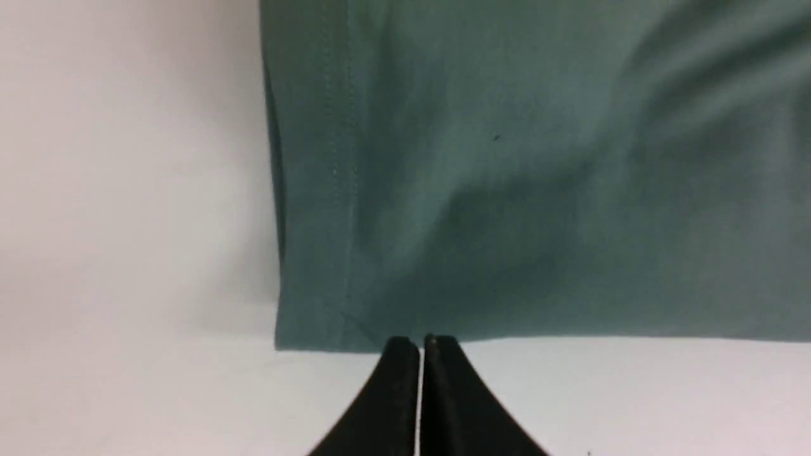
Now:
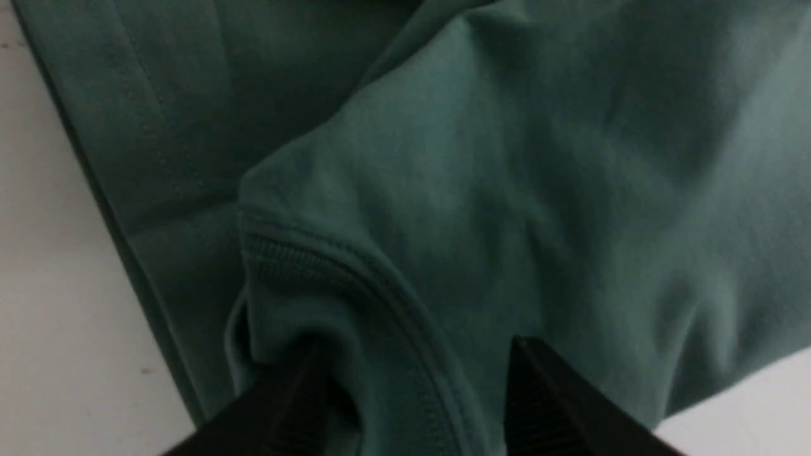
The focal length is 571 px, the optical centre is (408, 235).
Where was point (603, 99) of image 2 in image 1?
out of view
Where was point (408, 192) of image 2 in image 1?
out of view
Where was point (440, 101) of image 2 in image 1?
out of view
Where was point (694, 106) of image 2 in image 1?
out of view
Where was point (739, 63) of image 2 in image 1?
out of view
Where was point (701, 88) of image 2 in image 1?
out of view
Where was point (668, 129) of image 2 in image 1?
out of view
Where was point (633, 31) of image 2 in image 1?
out of view
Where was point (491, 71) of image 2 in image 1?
out of view
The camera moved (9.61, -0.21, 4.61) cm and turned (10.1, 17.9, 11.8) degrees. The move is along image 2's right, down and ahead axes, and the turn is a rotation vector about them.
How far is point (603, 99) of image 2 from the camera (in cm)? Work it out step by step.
In image 1: out of view, so can't triangulate
Depth ≈ 19.7 cm
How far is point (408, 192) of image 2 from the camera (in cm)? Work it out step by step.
In image 1: out of view, so can't triangulate
Depth ≈ 16.7 cm
